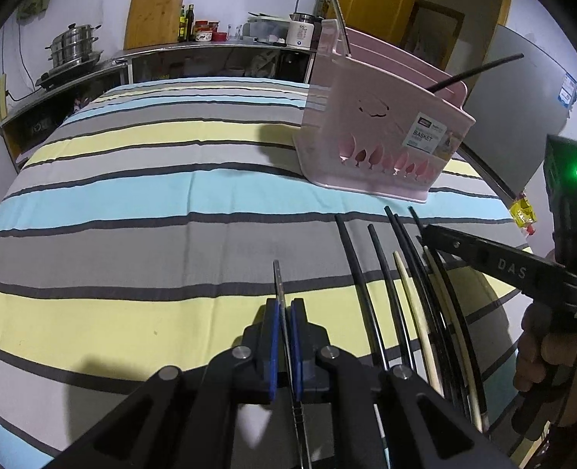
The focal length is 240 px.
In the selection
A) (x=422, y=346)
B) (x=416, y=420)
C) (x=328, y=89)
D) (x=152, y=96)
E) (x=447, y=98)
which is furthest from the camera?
(x=152, y=96)

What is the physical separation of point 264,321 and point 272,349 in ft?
0.063

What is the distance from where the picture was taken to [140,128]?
0.208 metres

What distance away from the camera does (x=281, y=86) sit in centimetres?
41.6

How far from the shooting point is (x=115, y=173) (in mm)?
158

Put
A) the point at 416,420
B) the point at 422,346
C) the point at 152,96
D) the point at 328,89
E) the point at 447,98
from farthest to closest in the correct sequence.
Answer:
the point at 152,96 → the point at 447,98 → the point at 328,89 → the point at 422,346 → the point at 416,420

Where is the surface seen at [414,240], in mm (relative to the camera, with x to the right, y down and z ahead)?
(107, 4, 181)

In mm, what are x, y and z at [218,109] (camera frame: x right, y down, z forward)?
(-87, -158, 260)

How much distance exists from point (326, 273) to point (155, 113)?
27.7cm

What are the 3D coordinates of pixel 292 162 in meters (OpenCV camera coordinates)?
(0.004, -0.066, 0.211)

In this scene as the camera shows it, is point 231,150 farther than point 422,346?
Yes

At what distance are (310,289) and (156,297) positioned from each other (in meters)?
0.087

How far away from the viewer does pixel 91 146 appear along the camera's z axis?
6.95 inches

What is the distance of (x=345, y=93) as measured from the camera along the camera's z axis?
14.1cm

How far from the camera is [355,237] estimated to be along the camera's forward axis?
16.6 cm

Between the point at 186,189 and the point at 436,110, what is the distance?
0.681 ft

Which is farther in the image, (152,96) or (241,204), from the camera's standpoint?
(152,96)

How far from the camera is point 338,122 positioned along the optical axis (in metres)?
0.159

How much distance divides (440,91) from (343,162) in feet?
0.454

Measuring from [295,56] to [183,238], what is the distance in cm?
169.5

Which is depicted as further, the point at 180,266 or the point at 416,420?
the point at 180,266

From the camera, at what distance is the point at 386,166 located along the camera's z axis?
0.192 metres

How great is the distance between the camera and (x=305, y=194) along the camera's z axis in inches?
7.24
